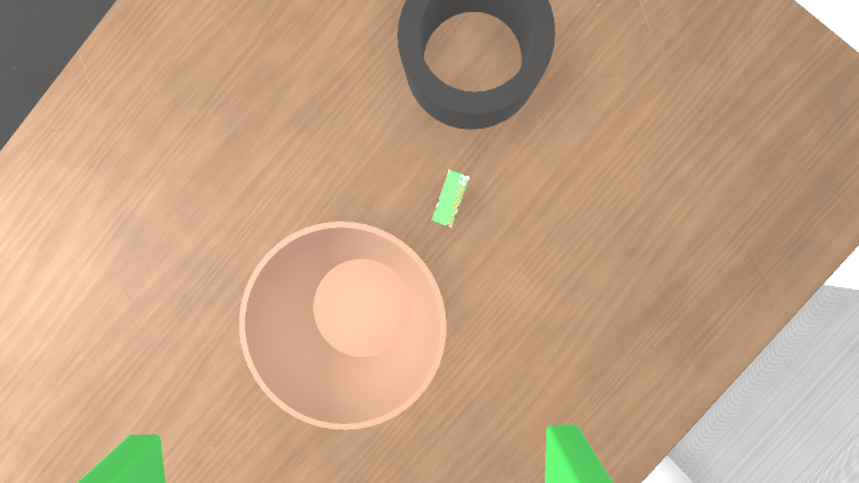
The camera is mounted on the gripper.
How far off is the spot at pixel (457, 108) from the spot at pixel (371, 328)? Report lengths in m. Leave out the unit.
0.18
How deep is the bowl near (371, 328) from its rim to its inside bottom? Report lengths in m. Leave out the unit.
0.07
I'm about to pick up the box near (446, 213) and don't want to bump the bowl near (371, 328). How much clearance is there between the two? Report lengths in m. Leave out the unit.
0.02
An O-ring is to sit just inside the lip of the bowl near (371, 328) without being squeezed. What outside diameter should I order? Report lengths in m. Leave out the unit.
0.13
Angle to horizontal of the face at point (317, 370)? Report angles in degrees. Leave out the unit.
63
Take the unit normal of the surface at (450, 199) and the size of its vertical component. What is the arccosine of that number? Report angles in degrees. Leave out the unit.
0
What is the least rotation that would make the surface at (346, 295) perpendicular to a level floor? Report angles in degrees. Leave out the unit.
90
